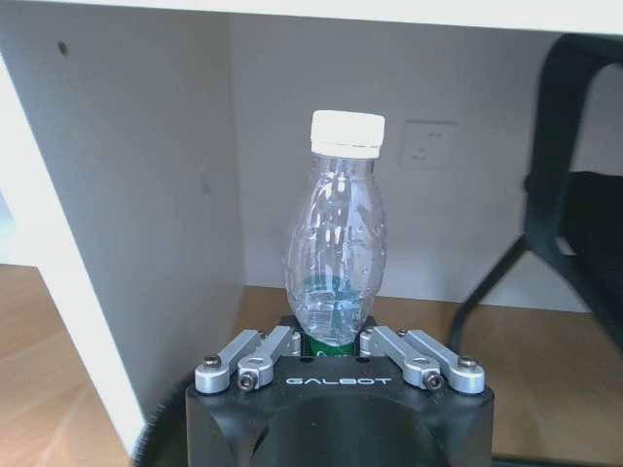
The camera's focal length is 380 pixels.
In this photo, of the spot at (469, 110) and the spot at (47, 264), the more distant one is the spot at (469, 110).
Taking depth into account, the spot at (342, 77) and the spot at (330, 57) are 3.6 cm apart.
In this image, the depth of the spot at (342, 77) is roughly 63.3 cm.
From the viewpoint of this photo, the spot at (474, 68) is 61.7 cm away.
In camera coordinates, the spot at (515, 125) has a depth of 65.5 cm.
Judging by eye, the spot at (244, 123) is 68.1 cm from the camera.
